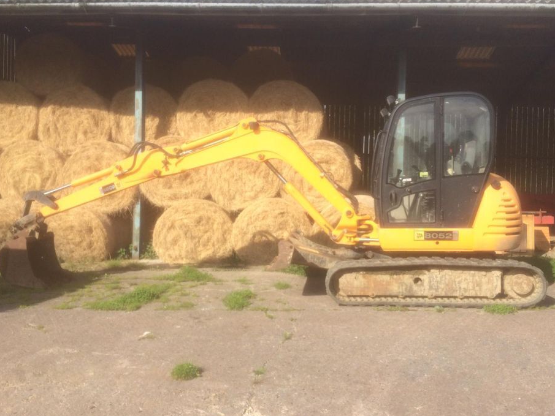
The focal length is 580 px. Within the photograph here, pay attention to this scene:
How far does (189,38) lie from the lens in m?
10.7

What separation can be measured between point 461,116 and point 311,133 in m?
3.79

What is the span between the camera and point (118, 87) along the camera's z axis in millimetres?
11827

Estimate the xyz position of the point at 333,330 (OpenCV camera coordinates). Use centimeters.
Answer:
(52, 114, 545)

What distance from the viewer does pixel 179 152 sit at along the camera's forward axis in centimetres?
710

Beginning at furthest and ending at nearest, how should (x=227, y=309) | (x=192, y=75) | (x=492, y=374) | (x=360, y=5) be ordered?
(x=192, y=75), (x=360, y=5), (x=227, y=309), (x=492, y=374)

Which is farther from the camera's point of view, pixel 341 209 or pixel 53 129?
pixel 53 129

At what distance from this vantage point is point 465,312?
6135mm

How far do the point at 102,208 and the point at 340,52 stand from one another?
19.5ft

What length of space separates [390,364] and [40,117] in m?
7.78

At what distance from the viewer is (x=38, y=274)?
7399mm

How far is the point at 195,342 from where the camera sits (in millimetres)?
5075

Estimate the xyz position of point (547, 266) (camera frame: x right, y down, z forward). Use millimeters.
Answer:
(3882, 836, 8427)

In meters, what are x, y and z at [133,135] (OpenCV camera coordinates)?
(-2.47, -1.26, 10.04)

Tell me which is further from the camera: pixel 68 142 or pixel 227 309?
pixel 68 142

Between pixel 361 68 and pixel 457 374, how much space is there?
32.7 feet

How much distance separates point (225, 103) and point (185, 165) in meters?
3.16

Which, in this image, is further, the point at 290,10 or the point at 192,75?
the point at 192,75

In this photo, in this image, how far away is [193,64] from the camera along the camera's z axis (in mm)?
11217

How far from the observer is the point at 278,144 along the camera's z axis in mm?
6988

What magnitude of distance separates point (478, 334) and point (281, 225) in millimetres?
4079

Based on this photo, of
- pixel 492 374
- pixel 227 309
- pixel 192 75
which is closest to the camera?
pixel 492 374

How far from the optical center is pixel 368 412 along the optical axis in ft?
12.1
